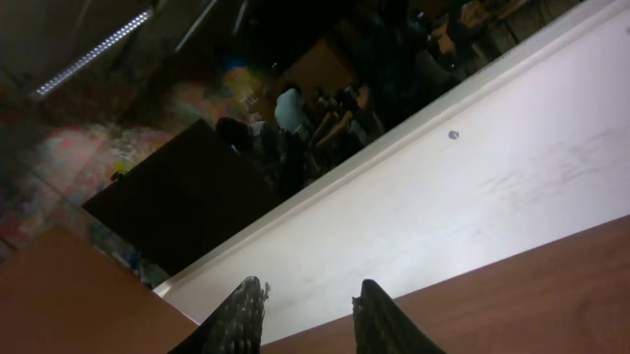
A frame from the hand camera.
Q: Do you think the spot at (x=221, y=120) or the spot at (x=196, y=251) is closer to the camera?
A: the spot at (x=196, y=251)
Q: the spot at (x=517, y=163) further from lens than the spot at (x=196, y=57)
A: no
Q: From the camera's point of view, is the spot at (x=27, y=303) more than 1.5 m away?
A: no
